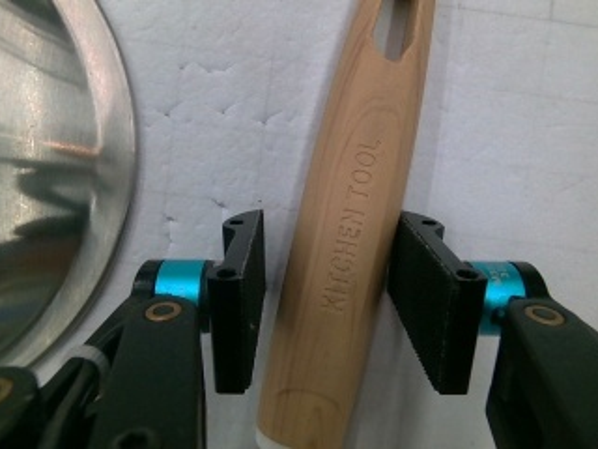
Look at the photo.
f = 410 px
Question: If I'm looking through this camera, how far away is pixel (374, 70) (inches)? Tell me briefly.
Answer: Its depth is about 3.6 inches.

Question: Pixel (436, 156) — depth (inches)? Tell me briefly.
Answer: Estimated at 4.3 inches.

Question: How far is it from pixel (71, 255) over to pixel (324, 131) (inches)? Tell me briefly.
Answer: It comes to 2.9 inches.

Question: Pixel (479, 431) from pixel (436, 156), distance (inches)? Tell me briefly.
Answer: My estimate is 3.0 inches.

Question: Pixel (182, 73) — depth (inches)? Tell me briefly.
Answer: Approximately 4.2 inches.

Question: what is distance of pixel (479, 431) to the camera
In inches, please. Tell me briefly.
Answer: Around 4.4 inches.

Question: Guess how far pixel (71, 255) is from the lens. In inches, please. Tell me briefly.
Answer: 4.1 inches.

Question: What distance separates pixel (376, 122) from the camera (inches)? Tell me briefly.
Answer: Maybe 3.6 inches.

